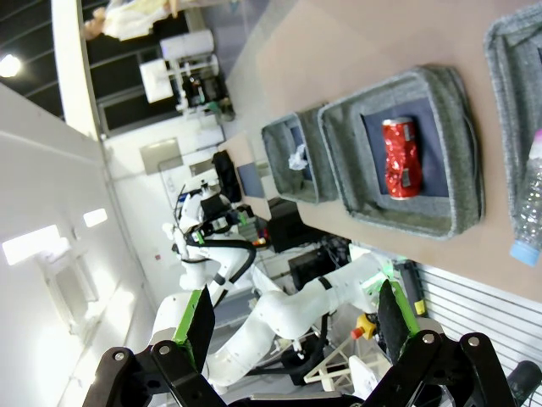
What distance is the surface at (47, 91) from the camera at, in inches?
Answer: About 160.4 inches from the camera.
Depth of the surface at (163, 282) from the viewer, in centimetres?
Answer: Maybe 550.6 centimetres.
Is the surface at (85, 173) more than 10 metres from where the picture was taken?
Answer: Nope
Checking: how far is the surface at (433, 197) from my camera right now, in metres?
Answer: It's roughly 0.454 metres from the lens.
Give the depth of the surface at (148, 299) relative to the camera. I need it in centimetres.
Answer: Looks like 523.3 centimetres.
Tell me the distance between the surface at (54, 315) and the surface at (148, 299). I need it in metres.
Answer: Somewhere around 3.389 metres.
